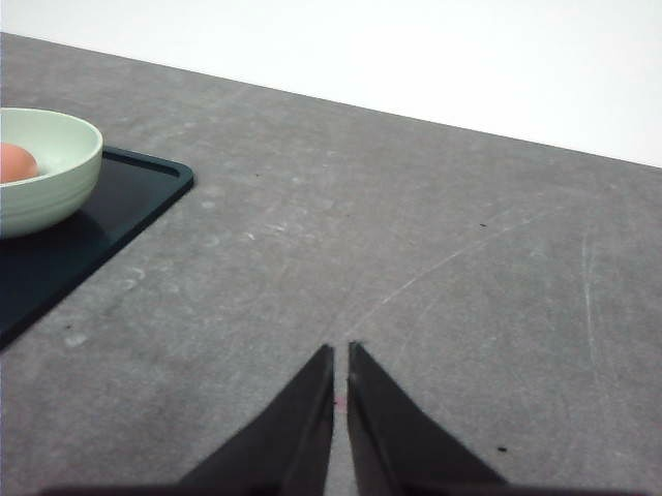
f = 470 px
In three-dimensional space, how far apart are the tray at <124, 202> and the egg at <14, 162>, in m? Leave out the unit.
0.079
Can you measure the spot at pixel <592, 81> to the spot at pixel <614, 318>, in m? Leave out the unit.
0.423
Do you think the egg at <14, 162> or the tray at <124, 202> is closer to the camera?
egg
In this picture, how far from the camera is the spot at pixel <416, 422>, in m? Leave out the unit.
0.084
